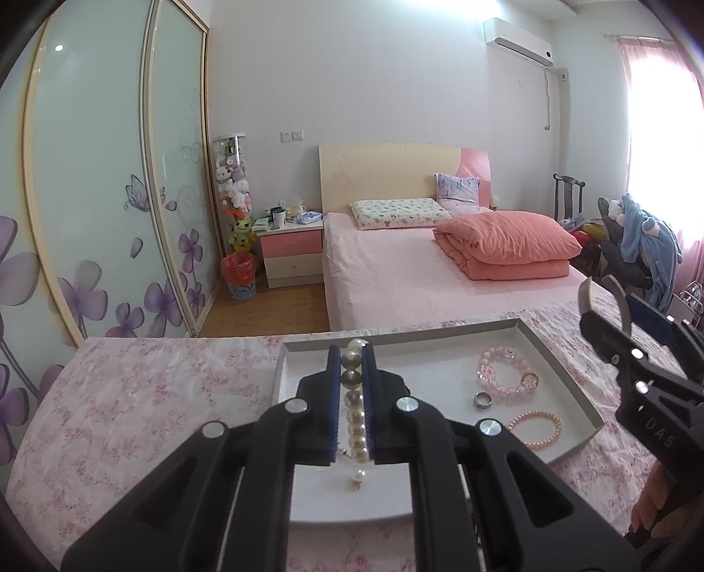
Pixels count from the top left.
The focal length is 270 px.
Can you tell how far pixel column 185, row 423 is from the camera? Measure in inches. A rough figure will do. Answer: That's 9 in.
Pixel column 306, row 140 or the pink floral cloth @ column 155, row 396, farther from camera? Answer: Pixel column 306, row 140 is further.
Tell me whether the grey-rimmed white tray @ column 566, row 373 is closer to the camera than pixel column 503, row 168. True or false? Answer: True.
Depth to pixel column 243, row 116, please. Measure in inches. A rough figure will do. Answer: Maybe 66 in.
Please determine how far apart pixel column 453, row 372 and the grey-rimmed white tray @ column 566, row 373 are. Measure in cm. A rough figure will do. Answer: Best guess: 15 cm.
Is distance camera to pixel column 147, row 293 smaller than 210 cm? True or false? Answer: True.
